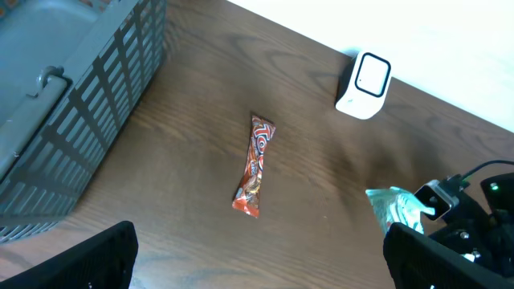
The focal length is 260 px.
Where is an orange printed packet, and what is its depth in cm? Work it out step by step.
Pixel: (245, 203)
Endpoints: (245, 212), (266, 120)
Size in the image = sqrt((266 - 245)^2 + (212 - 120)^2) = 94 px
Physical size ≈ 17.2 cm
Distance = focal length * physical size / size in the image = 260 * 17.2 / 94 = 47.6 cm
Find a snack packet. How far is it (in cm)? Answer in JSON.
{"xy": [395, 203], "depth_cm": 29.4}
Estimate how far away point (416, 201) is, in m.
0.306
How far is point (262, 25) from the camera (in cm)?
60.5
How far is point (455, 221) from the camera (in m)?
0.312
